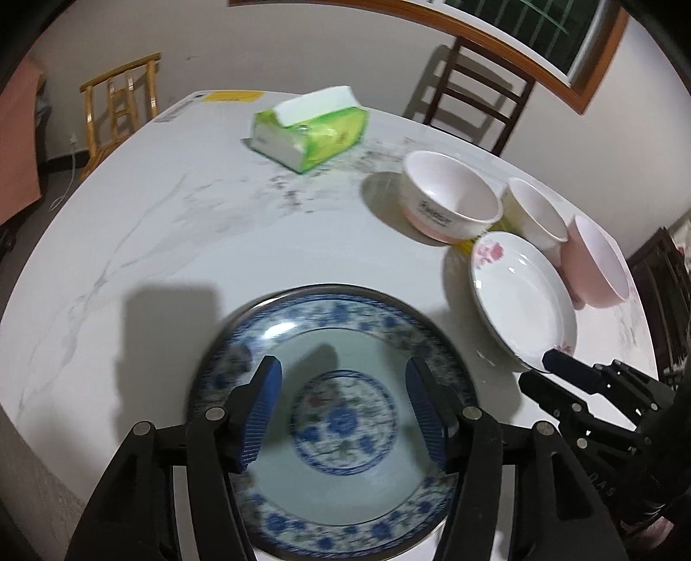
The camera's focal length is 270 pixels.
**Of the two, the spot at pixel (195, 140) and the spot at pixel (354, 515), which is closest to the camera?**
The spot at pixel (354, 515)

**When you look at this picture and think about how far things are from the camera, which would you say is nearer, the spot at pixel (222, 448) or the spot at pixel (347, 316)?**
The spot at pixel (222, 448)

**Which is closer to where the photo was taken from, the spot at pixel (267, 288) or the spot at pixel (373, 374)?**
The spot at pixel (373, 374)

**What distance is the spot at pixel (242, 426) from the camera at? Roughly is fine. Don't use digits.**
Seven centimetres

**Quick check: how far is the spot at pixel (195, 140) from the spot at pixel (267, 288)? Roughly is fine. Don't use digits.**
Twenty-nine centimetres

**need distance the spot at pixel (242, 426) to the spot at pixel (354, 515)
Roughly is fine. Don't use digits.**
Thirteen centimetres

